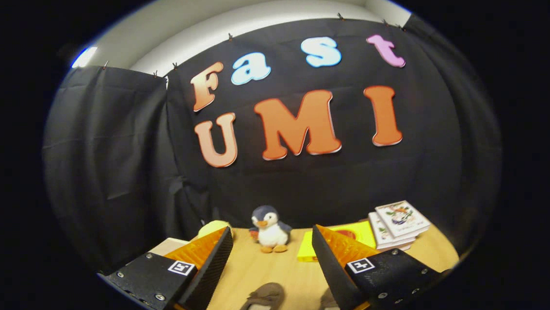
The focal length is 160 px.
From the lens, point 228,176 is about 37.3 in away.
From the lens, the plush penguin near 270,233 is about 20.1 in away.
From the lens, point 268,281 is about 13.0 in away.
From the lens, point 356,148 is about 26.6 in away.
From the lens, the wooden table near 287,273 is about 14.0 in away.
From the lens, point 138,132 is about 30.9 in away.
